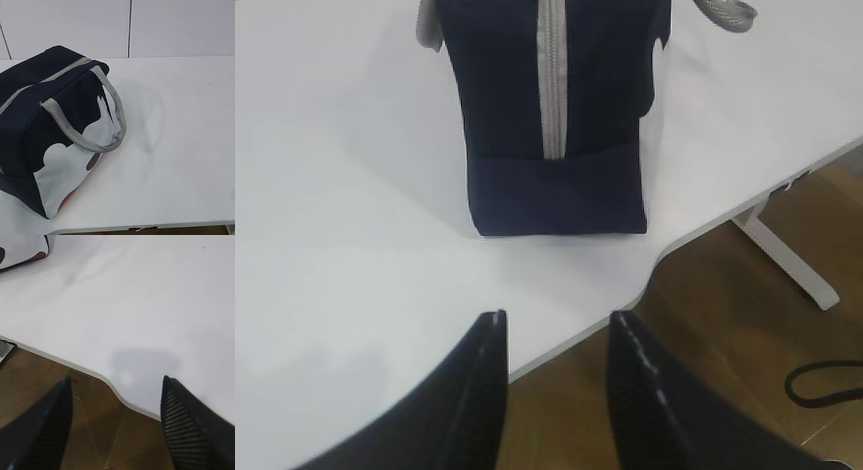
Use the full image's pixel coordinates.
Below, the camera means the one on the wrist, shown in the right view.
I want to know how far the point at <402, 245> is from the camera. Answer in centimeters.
Approximately 39.1 cm.
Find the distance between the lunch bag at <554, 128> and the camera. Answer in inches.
Approximately 11.4 in.
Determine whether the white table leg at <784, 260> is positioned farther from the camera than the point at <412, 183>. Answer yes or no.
Yes.
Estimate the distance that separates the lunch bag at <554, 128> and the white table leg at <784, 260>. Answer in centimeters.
Approximately 102.4 cm.
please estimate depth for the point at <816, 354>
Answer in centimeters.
Approximately 104.4 cm.
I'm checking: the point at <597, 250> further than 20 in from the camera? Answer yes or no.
No.
